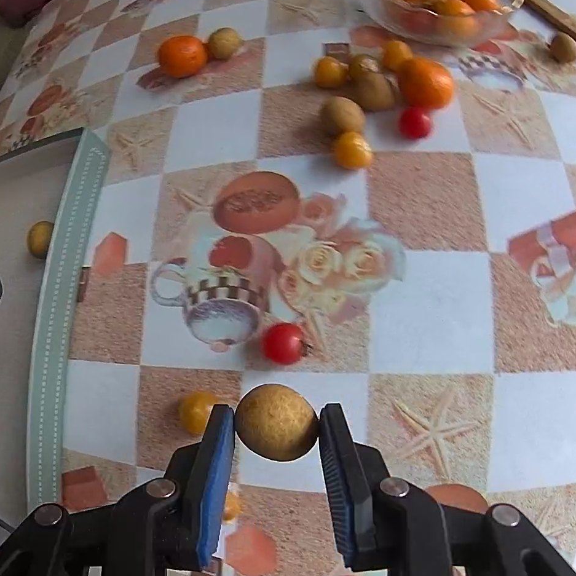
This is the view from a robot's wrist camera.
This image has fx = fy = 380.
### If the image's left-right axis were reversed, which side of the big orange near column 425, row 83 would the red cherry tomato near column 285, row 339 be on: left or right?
Right

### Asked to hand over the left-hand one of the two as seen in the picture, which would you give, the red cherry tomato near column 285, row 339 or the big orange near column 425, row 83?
The red cherry tomato

